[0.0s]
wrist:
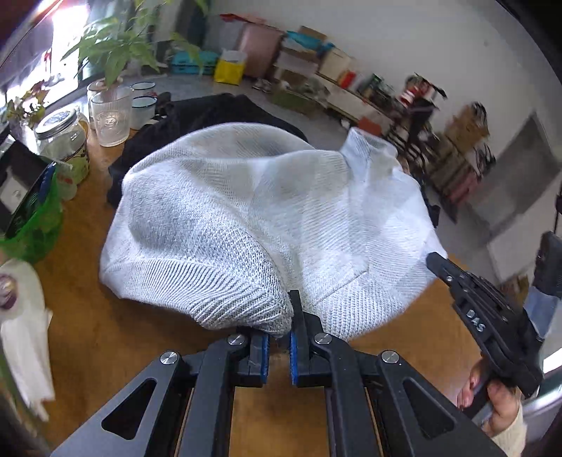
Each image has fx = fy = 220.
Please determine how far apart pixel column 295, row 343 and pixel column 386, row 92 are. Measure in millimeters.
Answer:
2744
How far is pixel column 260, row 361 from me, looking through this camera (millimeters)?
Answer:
69
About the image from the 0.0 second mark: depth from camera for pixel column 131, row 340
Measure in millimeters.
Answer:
169
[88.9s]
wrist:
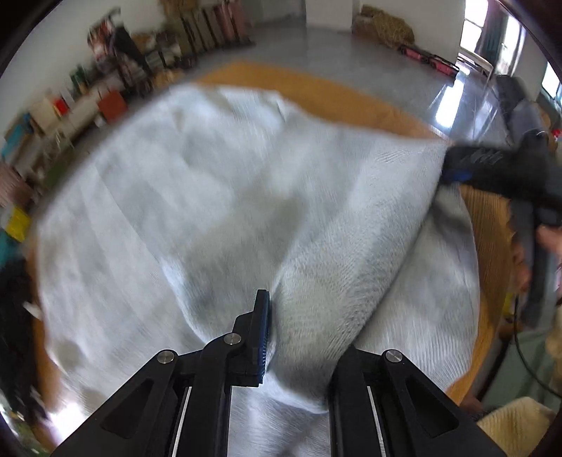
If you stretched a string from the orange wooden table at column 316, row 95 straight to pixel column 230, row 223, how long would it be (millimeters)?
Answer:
283
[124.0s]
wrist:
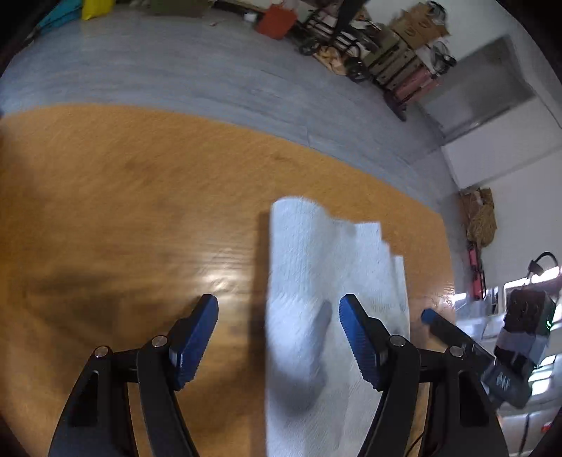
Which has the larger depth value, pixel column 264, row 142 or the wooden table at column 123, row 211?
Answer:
pixel column 264, row 142
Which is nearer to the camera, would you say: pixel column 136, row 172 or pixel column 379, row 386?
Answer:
pixel column 379, row 386
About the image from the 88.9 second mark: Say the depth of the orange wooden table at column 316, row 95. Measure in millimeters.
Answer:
312
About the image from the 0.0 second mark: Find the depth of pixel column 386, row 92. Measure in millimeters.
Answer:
1809
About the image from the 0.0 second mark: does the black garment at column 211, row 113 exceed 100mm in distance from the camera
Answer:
Yes
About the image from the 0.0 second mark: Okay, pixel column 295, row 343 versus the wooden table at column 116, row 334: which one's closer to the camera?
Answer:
pixel column 295, row 343
